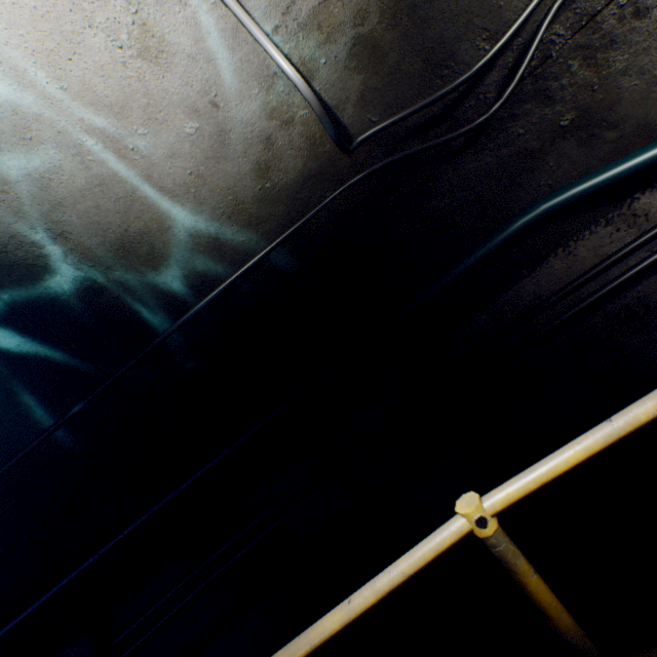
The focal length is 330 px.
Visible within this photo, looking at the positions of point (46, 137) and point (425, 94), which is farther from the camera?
point (425, 94)

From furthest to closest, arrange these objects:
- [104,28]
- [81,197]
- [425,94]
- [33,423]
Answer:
[33,423]
[425,94]
[81,197]
[104,28]

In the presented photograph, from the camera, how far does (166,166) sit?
1.74 meters

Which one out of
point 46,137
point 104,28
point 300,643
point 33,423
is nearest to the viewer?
point 300,643

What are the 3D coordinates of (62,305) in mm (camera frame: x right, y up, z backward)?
(-1524, 132, -1880)

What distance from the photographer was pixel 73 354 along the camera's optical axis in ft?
6.54

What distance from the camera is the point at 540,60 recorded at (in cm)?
178

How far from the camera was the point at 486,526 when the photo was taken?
0.78 metres

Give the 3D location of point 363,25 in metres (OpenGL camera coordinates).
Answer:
(0.18, 1.52, -1.65)

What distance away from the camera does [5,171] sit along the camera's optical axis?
1.52m

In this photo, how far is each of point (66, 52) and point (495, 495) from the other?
225cm

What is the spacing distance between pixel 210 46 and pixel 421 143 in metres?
1.18

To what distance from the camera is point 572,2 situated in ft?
5.49

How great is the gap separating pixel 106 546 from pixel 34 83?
2417 mm

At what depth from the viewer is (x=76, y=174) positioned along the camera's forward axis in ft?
5.33

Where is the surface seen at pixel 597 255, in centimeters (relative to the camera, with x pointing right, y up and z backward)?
(158, 43, -192)

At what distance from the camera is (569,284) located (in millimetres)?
1924

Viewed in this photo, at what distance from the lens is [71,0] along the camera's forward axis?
1.31 meters

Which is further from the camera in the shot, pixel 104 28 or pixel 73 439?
pixel 73 439

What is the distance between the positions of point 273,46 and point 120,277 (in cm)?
142

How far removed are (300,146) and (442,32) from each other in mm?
925

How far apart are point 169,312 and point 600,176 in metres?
2.56
